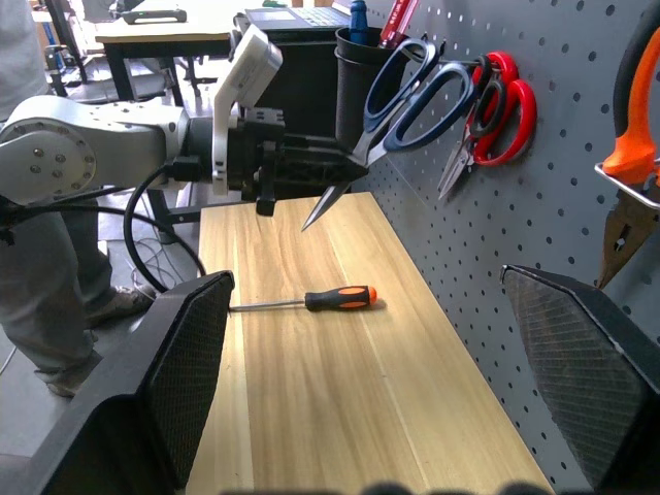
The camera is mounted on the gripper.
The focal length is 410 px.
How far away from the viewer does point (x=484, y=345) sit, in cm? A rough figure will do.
40 cm
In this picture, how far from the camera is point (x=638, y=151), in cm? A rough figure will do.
18 cm
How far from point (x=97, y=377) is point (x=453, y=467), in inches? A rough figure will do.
14 in
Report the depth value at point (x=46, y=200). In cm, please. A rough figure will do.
32 cm
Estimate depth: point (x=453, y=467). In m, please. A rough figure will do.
0.34 m
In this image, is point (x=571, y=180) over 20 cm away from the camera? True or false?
true
